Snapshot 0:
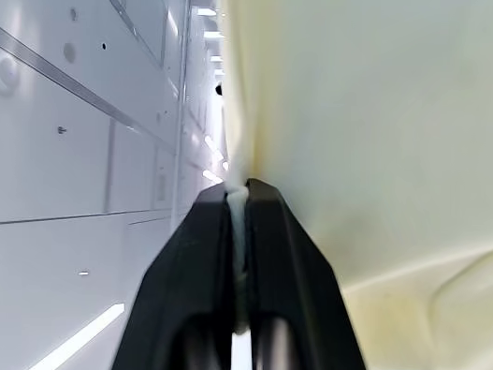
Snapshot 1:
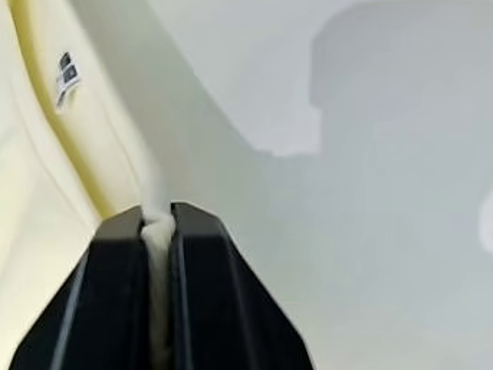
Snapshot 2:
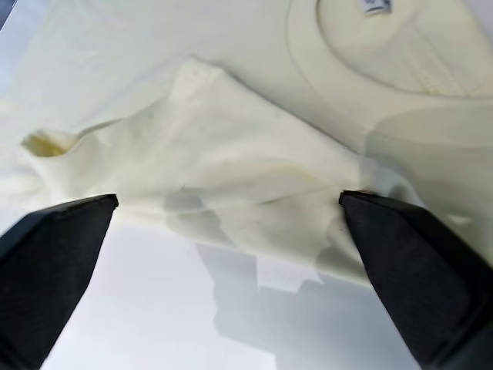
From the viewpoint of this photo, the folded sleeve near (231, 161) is 4.7 in away.
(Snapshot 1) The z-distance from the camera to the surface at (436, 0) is 5.0 in.
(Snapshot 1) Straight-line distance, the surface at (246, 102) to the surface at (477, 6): 2.6 in.
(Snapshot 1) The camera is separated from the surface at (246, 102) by 5.6 in.
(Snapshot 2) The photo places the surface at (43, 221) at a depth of 2.5 in.
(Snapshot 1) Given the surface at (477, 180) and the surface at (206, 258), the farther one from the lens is the surface at (477, 180).
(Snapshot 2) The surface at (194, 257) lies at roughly 5.1 in from the camera.
